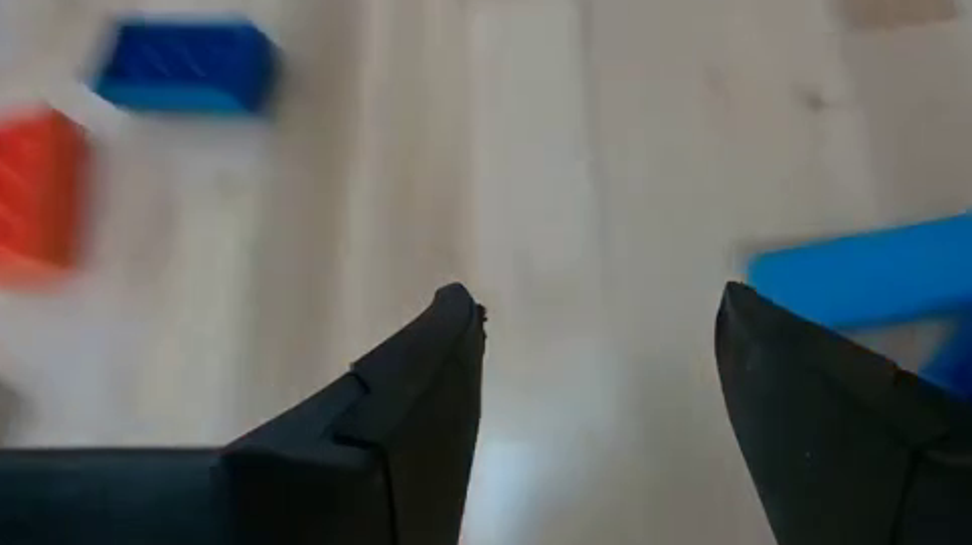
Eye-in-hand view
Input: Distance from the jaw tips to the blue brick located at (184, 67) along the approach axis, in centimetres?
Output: 15.7 cm
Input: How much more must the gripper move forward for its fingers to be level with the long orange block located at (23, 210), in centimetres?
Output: 12.4 cm
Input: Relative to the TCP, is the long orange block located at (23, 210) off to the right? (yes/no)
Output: No
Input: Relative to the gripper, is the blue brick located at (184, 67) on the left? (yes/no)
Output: Yes
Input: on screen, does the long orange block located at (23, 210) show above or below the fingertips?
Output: Above
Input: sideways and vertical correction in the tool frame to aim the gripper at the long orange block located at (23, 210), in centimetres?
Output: Left 19.8 cm / down 2.6 cm
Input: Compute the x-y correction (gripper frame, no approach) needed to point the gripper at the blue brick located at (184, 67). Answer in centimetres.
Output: Left 14.7 cm / up 2.1 cm
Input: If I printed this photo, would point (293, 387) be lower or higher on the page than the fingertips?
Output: Lower
